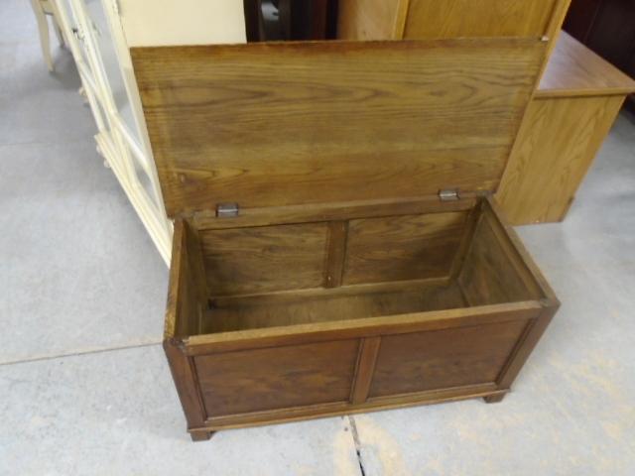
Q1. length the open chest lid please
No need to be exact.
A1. At its longest, the open chest lid measures roughly 0.9m.

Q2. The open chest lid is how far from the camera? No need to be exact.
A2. The depth of the open chest lid is 1.6m.

